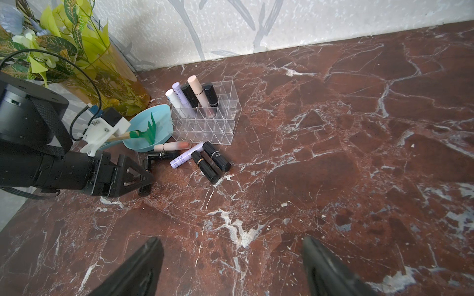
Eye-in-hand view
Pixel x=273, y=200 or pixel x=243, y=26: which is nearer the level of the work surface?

Pixel x=273, y=200.

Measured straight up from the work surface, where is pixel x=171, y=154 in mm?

18 mm.

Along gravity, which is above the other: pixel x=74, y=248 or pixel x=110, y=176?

Pixel x=110, y=176.

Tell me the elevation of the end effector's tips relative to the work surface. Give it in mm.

163 mm.

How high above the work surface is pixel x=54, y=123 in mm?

185 mm.

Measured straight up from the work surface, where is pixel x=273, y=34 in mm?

20 mm.

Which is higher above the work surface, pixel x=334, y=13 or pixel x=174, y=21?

Pixel x=174, y=21.

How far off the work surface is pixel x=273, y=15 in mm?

62 mm.

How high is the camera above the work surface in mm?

265 mm.

